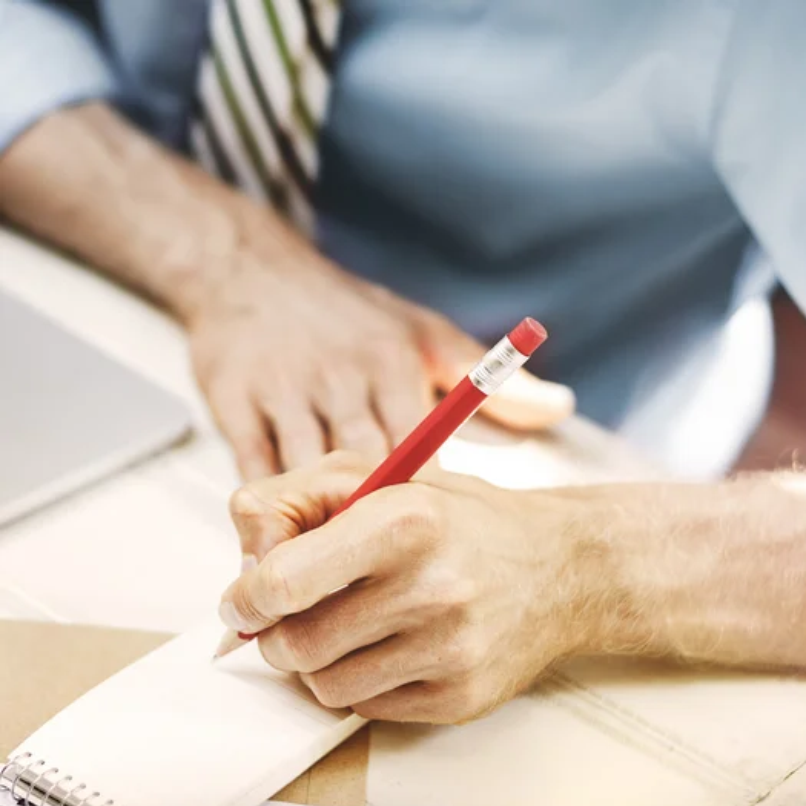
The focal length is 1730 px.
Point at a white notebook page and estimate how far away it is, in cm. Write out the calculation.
Pixel: (188, 740)
Edge pixels: (13, 759), (360, 719)
Span in pixels = √((360 - 13)² + (759 - 719)²) = 349 px
Real span ≈ 12.7 cm
Depth = focal length × real span / span in pixels = 1730 × 12.7 / 349 = 63.0 cm
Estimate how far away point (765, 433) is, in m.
0.880
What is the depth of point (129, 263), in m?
0.891
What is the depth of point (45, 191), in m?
0.909
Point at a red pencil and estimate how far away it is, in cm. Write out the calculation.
Pixel: (439, 427)
Edge pixels: (215, 657), (538, 323)
Span in pixels = √((538 - 215)² + (657 - 323)²) = 465 px
Real span ≈ 16.8 cm
Depth = focal length × real span / span in pixels = 1730 × 16.8 / 465 = 62.5 cm
